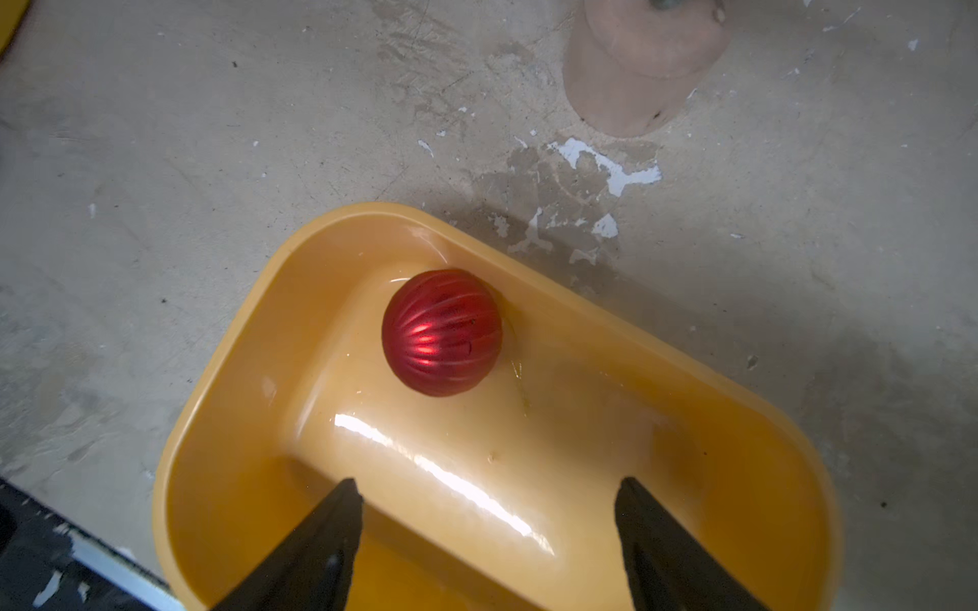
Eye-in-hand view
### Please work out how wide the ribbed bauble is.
approx. 5.5 centimeters

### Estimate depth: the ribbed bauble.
approx. 14.6 centimeters

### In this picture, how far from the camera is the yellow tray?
approx. 14.3 centimeters

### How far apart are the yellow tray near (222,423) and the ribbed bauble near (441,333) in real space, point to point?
approx. 9.8 centimeters

